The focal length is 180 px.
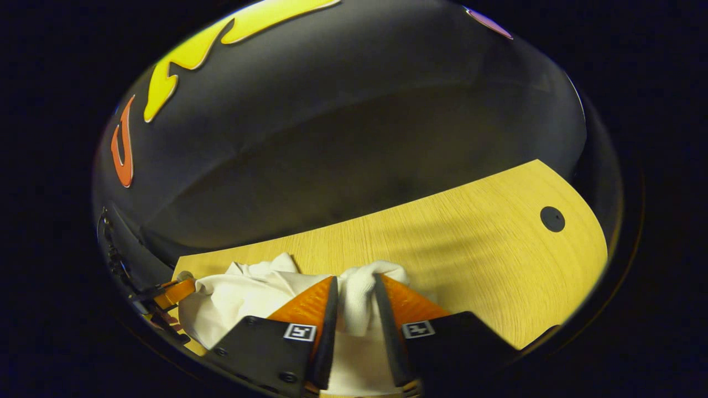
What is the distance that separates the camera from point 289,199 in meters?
0.252

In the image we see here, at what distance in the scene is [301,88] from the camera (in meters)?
0.149

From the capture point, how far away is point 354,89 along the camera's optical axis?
157 millimetres

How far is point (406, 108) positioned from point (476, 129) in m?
0.122

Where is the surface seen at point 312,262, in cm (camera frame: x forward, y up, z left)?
(24.3, -9.8, 6.3)

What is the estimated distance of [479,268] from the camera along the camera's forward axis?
15.7 centimetres

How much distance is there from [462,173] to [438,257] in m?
0.163

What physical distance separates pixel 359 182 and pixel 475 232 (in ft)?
0.597

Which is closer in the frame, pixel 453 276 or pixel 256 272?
pixel 453 276

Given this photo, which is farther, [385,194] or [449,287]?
[385,194]

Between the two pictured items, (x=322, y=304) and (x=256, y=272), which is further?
(x=256, y=272)

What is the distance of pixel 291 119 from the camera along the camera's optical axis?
0.569ft

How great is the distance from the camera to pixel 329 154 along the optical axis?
8.32 inches

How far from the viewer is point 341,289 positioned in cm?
12.5

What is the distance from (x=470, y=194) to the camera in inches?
9.79

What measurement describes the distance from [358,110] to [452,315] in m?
0.222

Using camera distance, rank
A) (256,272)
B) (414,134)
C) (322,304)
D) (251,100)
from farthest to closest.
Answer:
1. (256,272)
2. (414,134)
3. (251,100)
4. (322,304)

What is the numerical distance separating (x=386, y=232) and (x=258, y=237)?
243 mm

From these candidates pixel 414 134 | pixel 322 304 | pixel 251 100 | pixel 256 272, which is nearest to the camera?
pixel 322 304

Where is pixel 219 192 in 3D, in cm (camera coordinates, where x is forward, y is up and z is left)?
(22.6, 2.2, 22.0)

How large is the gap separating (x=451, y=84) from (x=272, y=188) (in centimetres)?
29.8

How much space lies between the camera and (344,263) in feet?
0.746

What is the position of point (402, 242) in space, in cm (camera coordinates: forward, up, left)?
(22.5, -6.0, -6.4)
